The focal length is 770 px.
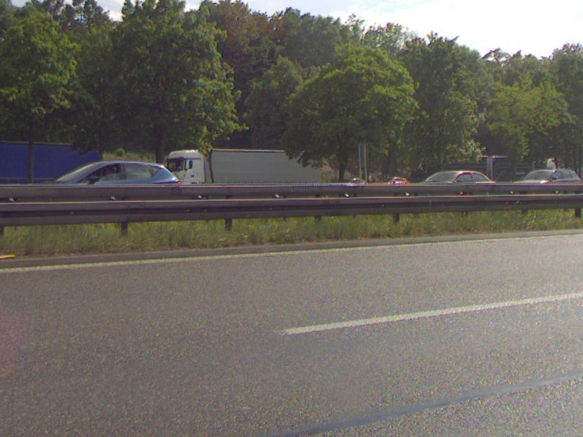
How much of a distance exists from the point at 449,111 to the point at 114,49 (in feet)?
90.7

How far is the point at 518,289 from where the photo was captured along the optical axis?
29.1 ft

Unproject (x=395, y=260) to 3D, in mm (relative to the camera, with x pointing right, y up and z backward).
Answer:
(1302, -518, -10528)

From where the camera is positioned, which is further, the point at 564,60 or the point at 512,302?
the point at 564,60

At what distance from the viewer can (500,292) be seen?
861 cm

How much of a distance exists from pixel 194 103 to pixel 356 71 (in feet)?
46.8

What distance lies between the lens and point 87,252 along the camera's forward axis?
10715mm

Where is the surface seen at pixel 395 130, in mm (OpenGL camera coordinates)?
(7194, 6068, -56833)

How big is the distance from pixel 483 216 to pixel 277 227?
5.47 meters

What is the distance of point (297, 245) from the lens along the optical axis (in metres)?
11.4

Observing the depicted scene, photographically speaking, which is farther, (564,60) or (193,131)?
(564,60)

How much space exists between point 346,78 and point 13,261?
4655 centimetres

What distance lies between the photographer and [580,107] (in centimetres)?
7389

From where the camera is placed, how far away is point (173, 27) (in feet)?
132

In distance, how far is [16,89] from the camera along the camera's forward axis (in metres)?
34.9

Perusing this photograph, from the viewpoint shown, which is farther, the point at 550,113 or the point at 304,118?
the point at 550,113

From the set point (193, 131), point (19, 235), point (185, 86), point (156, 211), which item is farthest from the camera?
point (193, 131)

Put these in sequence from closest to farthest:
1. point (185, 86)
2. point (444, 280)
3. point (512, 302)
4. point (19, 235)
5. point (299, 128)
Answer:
1. point (512, 302)
2. point (444, 280)
3. point (19, 235)
4. point (185, 86)
5. point (299, 128)

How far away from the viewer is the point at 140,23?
4044 centimetres

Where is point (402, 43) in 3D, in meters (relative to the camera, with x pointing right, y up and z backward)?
(8.64, 13.47, -63.25)

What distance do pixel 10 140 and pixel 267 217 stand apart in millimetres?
44925

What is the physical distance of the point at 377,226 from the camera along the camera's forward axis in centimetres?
1434

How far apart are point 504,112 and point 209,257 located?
6032cm
